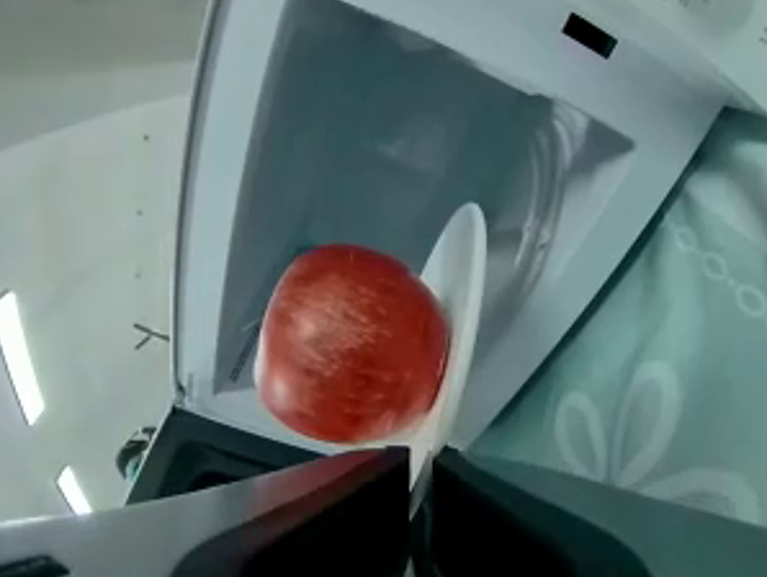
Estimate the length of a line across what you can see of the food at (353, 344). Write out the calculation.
Real size ≈ 7.8 cm
Edges: (329, 442), (376, 254)
Size in the image = sqrt((376 - 329)^2 + (442 - 254)^2) = 194 px
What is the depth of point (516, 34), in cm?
15.0
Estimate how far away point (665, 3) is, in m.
0.12
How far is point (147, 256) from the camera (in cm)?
401.1
